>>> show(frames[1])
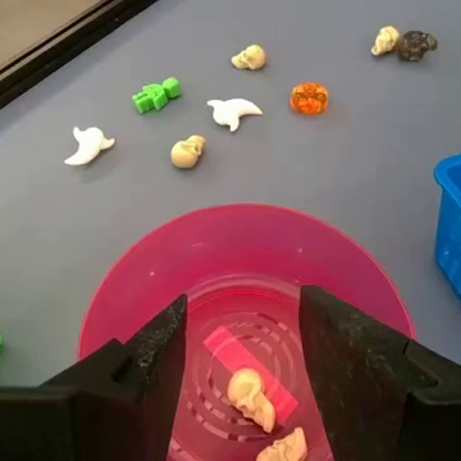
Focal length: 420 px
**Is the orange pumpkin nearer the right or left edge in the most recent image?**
Right

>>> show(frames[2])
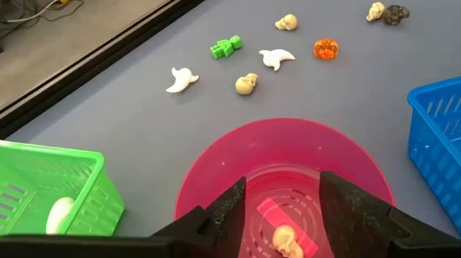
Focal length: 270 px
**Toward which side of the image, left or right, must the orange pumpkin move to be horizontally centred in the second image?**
Left

